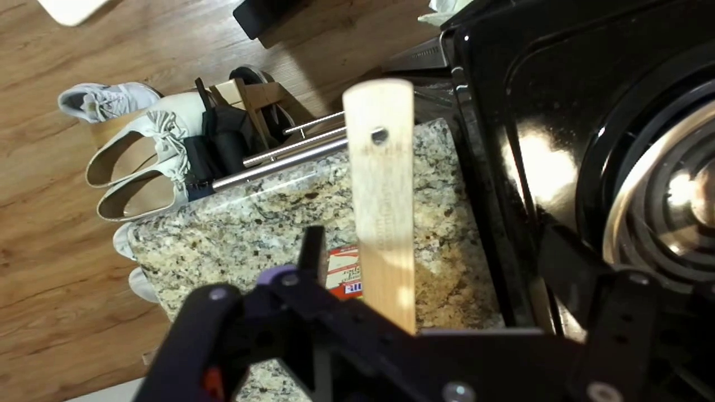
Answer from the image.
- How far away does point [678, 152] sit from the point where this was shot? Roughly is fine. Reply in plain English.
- The z-distance from the camera to point [678, 152] is 254 millimetres.
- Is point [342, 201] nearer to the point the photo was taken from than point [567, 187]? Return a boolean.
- False
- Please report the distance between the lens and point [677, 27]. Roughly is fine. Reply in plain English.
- Point [677, 27] has a depth from the camera of 242 millimetres.
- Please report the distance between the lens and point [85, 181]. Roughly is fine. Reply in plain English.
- The range from the camera to point [85, 181] is 1174 millimetres.
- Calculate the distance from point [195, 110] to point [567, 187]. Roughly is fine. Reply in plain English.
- The 3D distance between point [195, 110] and point [567, 187] comes to 577 millimetres.
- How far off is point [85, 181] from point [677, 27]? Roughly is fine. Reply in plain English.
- The distance of point [677, 27] from point [85, 181] is about 1349 millimetres.
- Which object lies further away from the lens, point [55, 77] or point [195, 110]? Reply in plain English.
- Of point [55, 77] and point [195, 110], the more distant from the viewpoint is point [55, 77].
